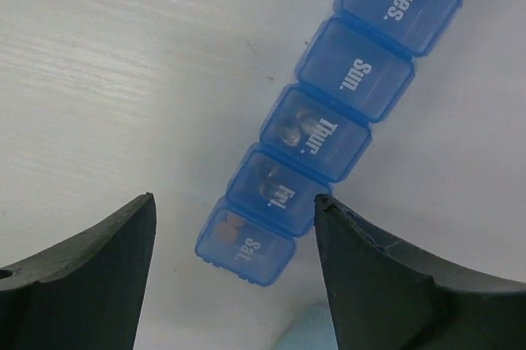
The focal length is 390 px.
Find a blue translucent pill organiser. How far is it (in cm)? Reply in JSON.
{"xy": [397, 1], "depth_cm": 13.5}
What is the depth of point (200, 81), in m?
0.166
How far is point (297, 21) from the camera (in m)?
0.158
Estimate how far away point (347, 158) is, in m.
0.153
